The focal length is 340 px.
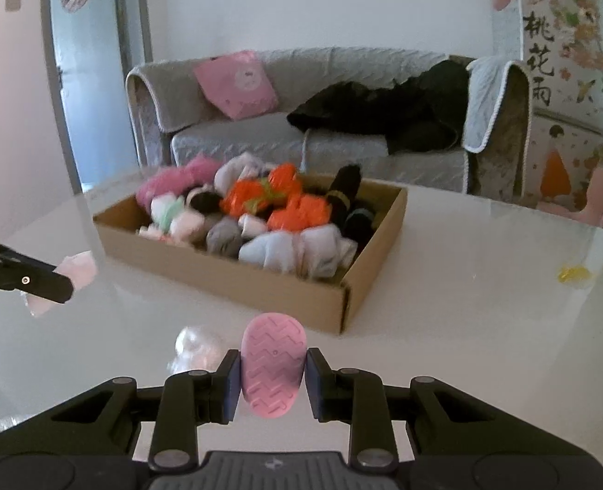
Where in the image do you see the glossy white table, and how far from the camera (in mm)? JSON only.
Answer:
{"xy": [483, 286], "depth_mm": 314}

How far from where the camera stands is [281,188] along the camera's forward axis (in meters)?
0.345

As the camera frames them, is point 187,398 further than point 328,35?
No

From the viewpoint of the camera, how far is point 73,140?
7.072 ft

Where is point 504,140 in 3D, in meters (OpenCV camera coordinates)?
(0.686, -0.367, 0.979)

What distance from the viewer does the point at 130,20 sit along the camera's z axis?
5.455ft

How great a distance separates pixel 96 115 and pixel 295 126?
167.0cm

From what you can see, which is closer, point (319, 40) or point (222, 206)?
point (222, 206)

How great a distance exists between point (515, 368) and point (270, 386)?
21.3 cm

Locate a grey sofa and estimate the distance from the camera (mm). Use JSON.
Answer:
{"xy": [345, 146], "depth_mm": 1170}

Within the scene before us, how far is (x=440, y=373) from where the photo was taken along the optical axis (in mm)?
226

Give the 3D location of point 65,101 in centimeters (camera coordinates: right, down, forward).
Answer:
(-174.4, -115.5, 200.3)

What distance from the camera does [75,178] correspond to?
148.4cm

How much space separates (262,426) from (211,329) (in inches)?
4.13

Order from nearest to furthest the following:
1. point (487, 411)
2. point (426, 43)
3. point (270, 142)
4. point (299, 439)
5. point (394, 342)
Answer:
point (487, 411)
point (299, 439)
point (394, 342)
point (270, 142)
point (426, 43)

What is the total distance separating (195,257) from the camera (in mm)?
290

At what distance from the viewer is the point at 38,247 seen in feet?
1.412

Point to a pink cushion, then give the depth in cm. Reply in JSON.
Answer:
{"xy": [237, 85], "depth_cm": 153.5}

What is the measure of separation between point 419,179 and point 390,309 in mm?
933

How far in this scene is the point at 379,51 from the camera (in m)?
1.490
